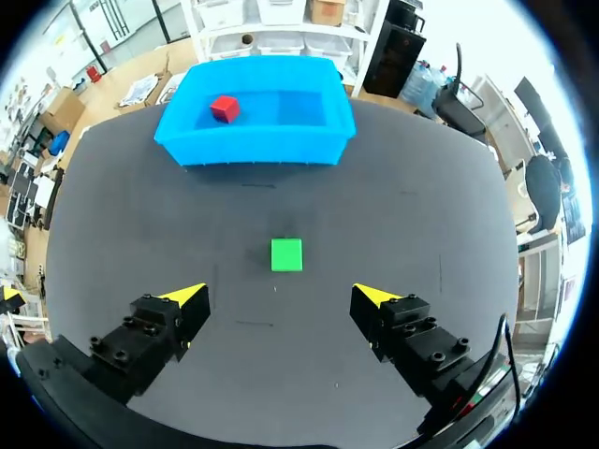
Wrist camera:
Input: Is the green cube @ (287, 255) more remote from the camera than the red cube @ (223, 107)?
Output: no
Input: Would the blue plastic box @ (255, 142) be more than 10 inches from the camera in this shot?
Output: no
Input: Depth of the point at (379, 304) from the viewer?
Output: 3.3 inches
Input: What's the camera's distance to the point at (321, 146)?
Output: 8.2 inches
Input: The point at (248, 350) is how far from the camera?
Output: 7.1 inches
